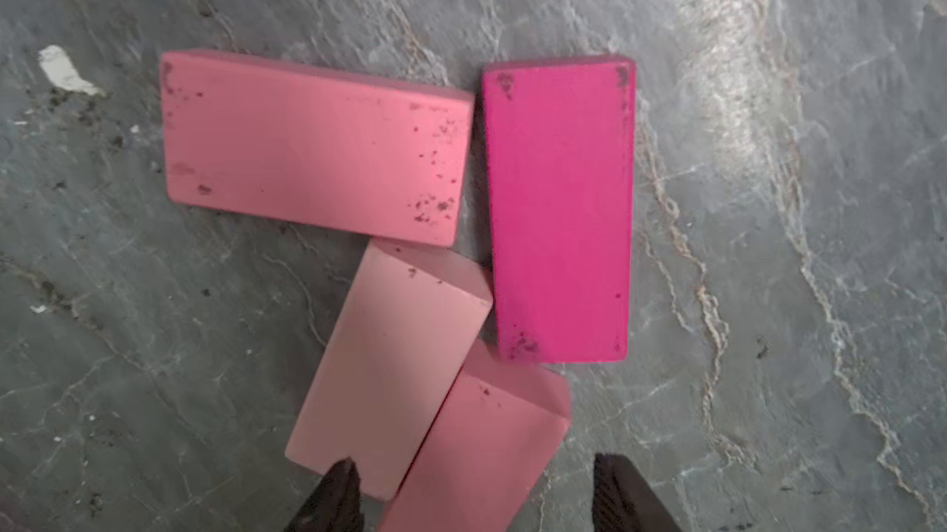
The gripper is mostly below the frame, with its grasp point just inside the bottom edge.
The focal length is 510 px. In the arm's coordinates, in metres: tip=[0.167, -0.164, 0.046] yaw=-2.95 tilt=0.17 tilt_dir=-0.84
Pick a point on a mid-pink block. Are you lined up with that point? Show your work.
Mid-pink block: pixel (461, 503)
Where the gripper would land: (488, 402)
Gap right in the picture ≈ -0.007 m
Gap up in the picture ≈ -0.030 m
Picture right, in the arm's axes = (cos(yaw), sin(yaw)) = (cos(-2.95), sin(-2.95)) = (-0.982, -0.190)
Picture up, in the arm's axes = (-sin(yaw), cos(yaw)) = (0.190, -0.982)
Move = gap right × picture right + gap up × picture up = -0.007 × (-0.982, -0.190) + (-0.030) × (0.190, -0.982) = (0.001, 0.031) m
Goal = tip + move = (0.167, -0.164) + (0.001, 0.031) = (0.168, -0.133) m
Length of the move = √(0.001² + 0.031²) = 0.031 m
Lined up (within 0.02 m)? 0.031 ≥ 0.02, so no
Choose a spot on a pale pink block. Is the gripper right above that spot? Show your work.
Pale pink block: pixel (390, 371)
Where the gripper would land: (488, 402)
Gap right in the picture ≈ -0.023 m
Gap up in the picture ≈ 0.007 m
Picture right, in the arm's axes = (cos(yaw), sin(yaw)) = (cos(-2.95), sin(-2.95)) = (-0.982, -0.190)
Picture up, in the arm's axes = (-sin(yaw), cos(yaw)) = (0.190, -0.982)
Move = gap right × picture right + gap up × picture up = -0.023 × (-0.982, -0.190) + 0.007 × (0.190, -0.982) = (0.024, -0.003) m
Goal = tip + move = (0.167, -0.164) + (0.024, -0.003) = (0.191, -0.167) m
Length of the move = √(0.024² + (-0.003)²) = 0.024 m
Lined up (within 0.02 m)? 0.024 ≥ 0.02, so no
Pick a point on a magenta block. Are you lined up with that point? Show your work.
Magenta block: pixel (556, 212)
Where the gripper would land: (488, 402)
Gap right in the picture ≈ 0.014 m
Gap up in the picture ≈ 0.044 m
Picture right, in the arm's axes = (cos(yaw), sin(yaw)) = (cos(-2.95), sin(-2.95)) = (-0.982, -0.190)
Picture up, in the arm's axes = (-sin(yaw), cos(yaw)) = (0.190, -0.982)
Move = gap right × picture right + gap up × picture up = 0.014 × (-0.982, -0.190) + 0.044 × (0.190, -0.982) = (-0.005, -0.046) m
Goal = tip + move = (0.167, -0.164) + (-0.005, -0.046) = (0.162, -0.210) m
Length of the move = √((-0.005)² + (-0.046)²) = 0.046 m
Lined up (within 0.02 m)? 0.046 ≥ 0.02, so no
